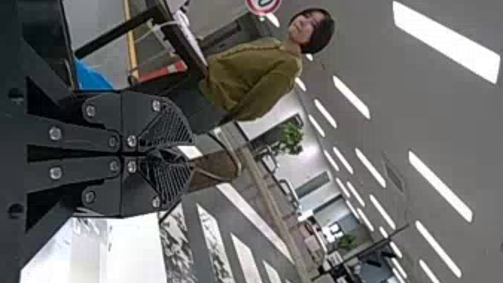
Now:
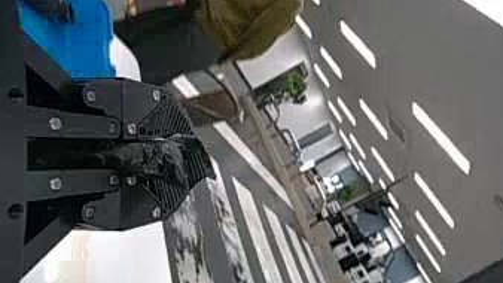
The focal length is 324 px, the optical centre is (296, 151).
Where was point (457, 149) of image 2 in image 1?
[458, 198]
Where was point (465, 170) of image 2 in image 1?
[467, 218]
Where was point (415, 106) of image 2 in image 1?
[412, 155]
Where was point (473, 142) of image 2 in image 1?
[473, 190]
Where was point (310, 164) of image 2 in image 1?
[308, 213]
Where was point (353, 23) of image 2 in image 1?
[345, 77]
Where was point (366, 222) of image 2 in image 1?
[370, 274]
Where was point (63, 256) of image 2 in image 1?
out of view
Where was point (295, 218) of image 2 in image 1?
[296, 273]
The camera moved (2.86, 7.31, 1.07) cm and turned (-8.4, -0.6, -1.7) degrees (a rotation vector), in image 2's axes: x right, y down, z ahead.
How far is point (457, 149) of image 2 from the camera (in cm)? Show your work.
In image 1: (458, 198)
Lens distortion: small
Corrected for the turn = (458, 198) rotated by (8.4, 0.6, 1.7) degrees = (460, 155)
Shift in y = 155 − 149 = 6 px, too small to triangulate
Depth by eye ≈ 423.3 cm
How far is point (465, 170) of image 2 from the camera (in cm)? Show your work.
In image 1: (467, 218)
Lens distortion: small
Corrected for the turn = (467, 218) rotated by (8.4, 0.6, 1.7) degrees = (466, 175)
Shift in y = 175 − 170 = 5 px, too small to triangulate
Depth by eye ≈ 428.9 cm
